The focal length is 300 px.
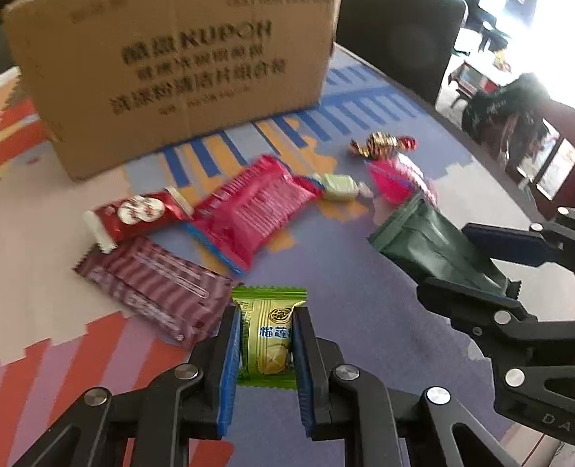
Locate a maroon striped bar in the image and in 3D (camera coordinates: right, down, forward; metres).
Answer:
[157, 289], at (-0.071, 0.031, 0.152)

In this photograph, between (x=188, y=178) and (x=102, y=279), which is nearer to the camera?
(x=102, y=279)

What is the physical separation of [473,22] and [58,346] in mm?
4062

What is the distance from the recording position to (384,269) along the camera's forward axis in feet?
0.604

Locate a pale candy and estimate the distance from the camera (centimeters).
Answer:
(341, 189), 20.2 centimeters

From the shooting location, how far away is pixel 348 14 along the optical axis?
24.82 inches

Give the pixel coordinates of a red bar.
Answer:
[137,216]

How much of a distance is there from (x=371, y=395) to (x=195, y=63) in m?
0.208

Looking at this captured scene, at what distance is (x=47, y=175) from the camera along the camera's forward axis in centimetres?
20.1

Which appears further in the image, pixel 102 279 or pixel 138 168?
pixel 138 168

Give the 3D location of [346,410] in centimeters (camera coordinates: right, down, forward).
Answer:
(1.6, 4.5, 6.7)

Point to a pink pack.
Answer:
(250, 211)

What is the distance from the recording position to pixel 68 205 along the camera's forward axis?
186 millimetres

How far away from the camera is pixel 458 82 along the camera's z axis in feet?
5.283

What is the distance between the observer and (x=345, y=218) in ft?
0.666

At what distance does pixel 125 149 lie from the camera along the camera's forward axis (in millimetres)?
200

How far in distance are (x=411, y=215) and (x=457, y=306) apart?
56mm

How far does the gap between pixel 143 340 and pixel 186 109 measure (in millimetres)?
163

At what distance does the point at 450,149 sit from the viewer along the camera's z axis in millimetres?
267

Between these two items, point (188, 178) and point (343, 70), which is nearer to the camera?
point (188, 178)

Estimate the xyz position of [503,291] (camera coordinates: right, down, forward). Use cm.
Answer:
(11.8, 3.1, 13.2)
